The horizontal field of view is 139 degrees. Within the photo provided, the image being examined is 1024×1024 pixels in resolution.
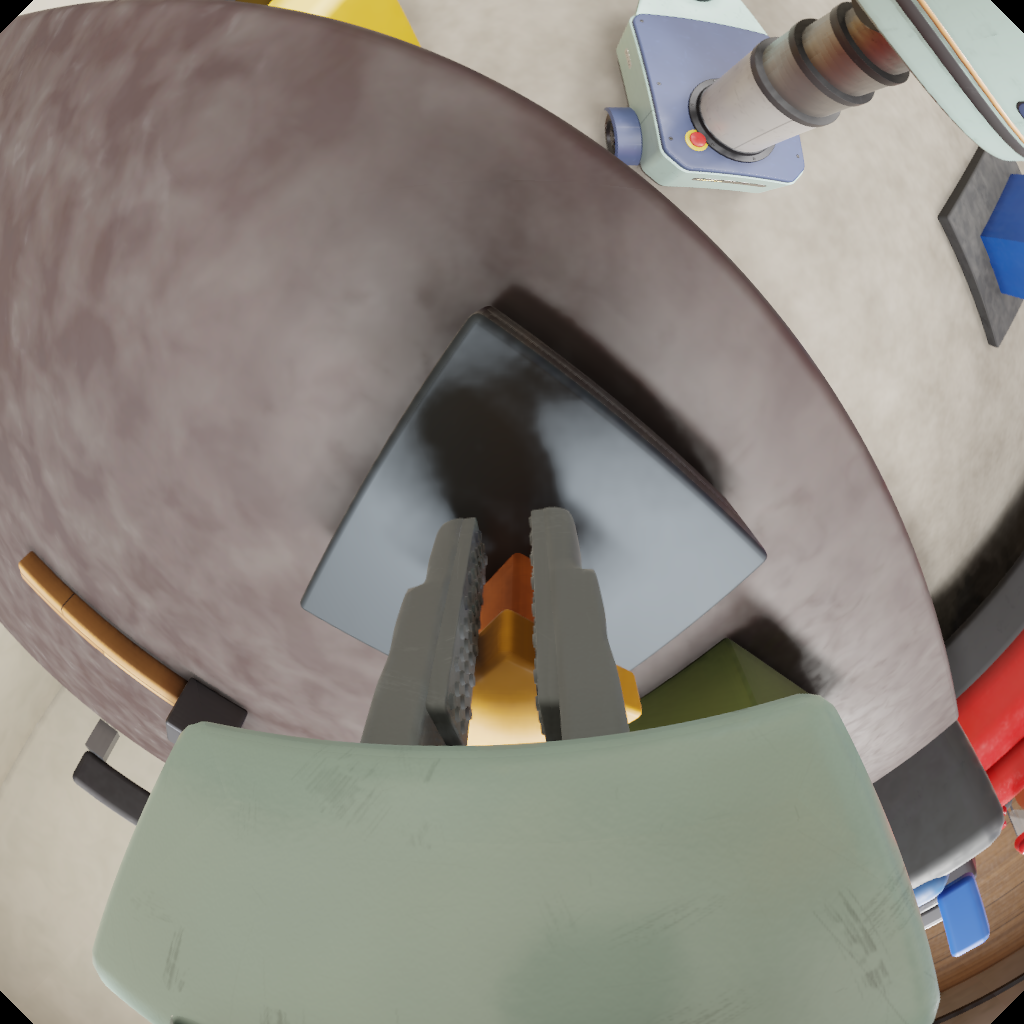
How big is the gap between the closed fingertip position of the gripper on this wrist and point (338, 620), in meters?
0.084

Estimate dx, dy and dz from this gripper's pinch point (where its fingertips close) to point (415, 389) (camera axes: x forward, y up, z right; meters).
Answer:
(0.017, 0.043, -0.036)

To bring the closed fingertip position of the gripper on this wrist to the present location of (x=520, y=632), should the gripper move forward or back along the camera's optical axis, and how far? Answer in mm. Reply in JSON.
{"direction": "back", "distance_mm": 45}

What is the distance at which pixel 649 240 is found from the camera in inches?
4.76

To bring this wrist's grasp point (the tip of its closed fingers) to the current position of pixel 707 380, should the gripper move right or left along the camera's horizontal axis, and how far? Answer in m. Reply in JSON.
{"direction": "right", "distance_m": 0.076}

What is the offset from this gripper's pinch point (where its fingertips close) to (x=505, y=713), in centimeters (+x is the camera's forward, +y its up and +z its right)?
(-4.2, -5.1, -0.1)

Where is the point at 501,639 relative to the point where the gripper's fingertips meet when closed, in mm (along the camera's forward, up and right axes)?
(-49, -30, -1)

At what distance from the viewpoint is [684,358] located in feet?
0.467

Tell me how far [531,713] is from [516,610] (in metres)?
0.028

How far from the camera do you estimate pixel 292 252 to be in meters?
0.123

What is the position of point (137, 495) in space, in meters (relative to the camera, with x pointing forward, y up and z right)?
(0.179, 0.010, -0.219)

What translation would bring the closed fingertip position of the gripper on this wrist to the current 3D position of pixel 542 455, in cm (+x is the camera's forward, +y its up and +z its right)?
(-1.8, 1.2, 0.9)

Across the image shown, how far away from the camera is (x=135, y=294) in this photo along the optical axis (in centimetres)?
12.3

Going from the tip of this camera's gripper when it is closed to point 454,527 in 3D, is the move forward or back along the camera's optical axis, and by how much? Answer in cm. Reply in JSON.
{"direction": "back", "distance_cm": 2.6}

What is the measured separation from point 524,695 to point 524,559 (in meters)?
0.051

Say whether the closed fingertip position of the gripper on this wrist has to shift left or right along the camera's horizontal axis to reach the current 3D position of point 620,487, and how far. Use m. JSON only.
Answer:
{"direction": "right", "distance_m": 0.033}

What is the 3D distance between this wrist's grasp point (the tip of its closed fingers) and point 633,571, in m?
0.048

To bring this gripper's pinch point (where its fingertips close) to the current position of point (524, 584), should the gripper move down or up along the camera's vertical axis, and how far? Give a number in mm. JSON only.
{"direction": "down", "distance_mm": 24}

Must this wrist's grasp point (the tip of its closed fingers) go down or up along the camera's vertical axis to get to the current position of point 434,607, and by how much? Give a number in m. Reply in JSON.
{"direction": "down", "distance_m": 0.022}

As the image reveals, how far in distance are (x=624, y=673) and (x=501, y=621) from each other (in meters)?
0.038
